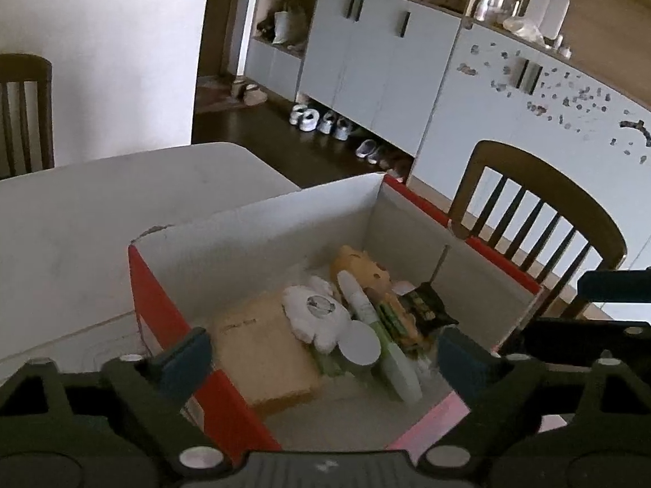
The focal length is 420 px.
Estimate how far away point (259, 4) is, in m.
2.744
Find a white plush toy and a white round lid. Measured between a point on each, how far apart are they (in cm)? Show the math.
White plush toy: at (315, 314), depth ≈ 29.9 cm
White round lid: at (359, 344), depth ≈ 32.2 cm
Offset across the image ≈ 4.4 cm
Depth offset = 32.2 - 29.9 = 2.3 cm
Total distance = √(offset across the image² + depth offset²) = √(4.4² + 2.3²) = 5.0 cm
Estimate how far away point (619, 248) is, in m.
0.705
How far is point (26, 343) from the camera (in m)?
0.294
